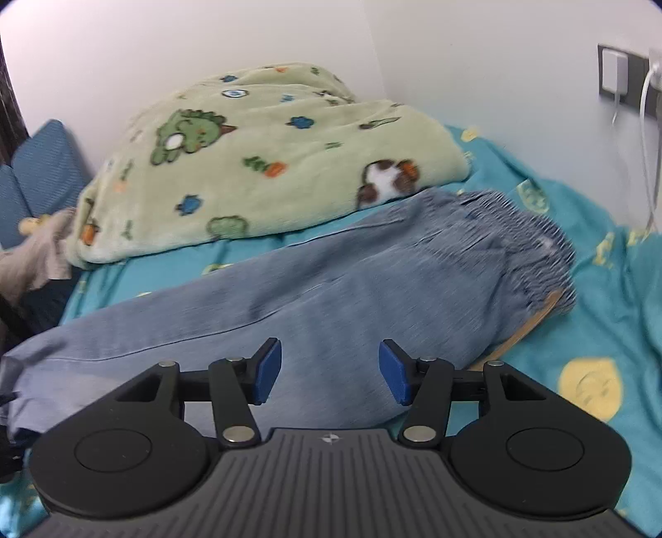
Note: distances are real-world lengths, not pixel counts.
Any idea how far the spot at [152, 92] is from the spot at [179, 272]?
Somewhere around 33.3 in.
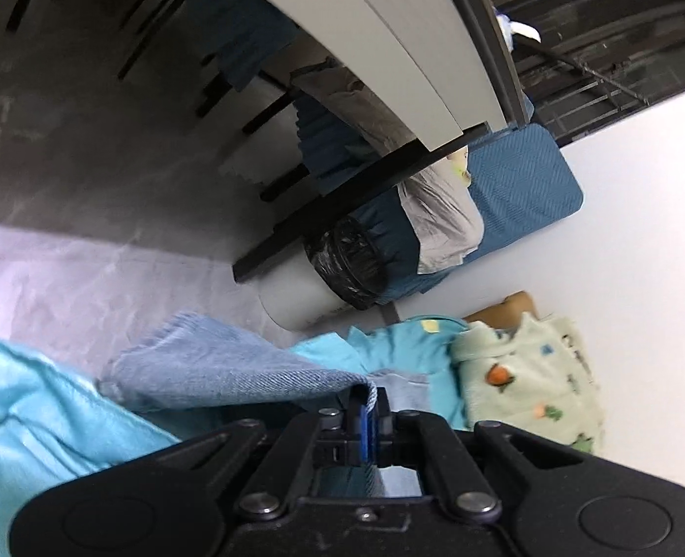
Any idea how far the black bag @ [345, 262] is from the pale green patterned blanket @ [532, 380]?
Somewhere around 19.7 in.
